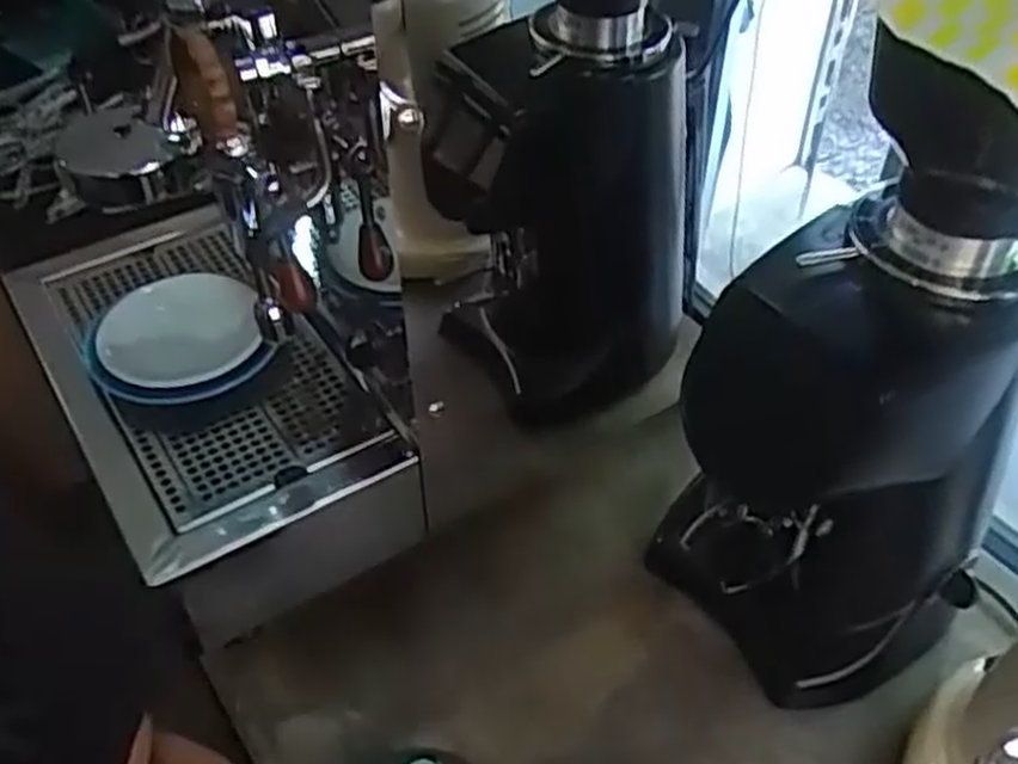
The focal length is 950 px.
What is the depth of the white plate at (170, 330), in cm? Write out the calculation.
Edges: (85, 346), (279, 346)
Actual size: about 16.5 cm
Apparent size = 279 - 85 = 194 px
Depth = focal length * actual size / apparent size = 950 * 16.5 / 194 = 80.8 cm
